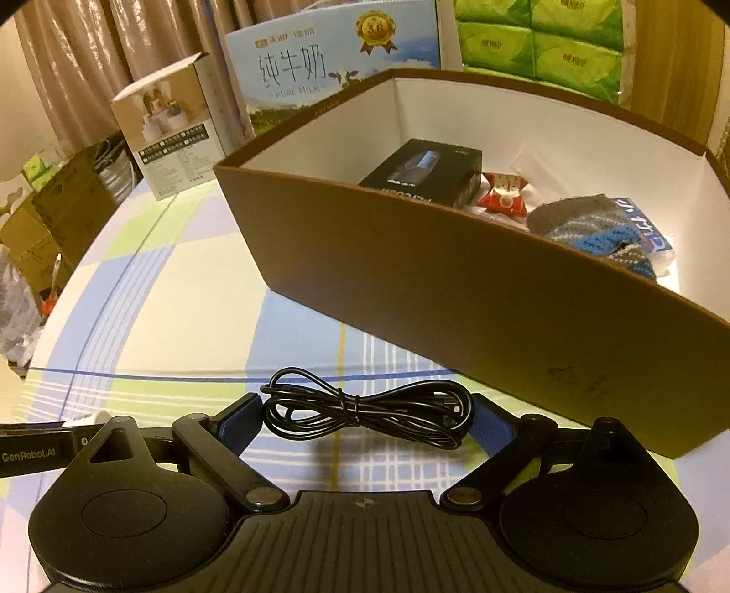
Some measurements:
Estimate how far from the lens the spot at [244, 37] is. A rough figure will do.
0.31 m
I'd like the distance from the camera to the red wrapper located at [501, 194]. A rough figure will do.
0.28 m
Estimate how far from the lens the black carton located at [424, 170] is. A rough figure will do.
0.28 m
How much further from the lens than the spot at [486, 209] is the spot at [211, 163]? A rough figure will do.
0.13 m
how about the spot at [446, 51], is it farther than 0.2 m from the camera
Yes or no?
yes
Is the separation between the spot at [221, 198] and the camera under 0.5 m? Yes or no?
yes
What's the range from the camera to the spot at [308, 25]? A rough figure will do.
0.30 m
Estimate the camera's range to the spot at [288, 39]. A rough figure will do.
0.31 m
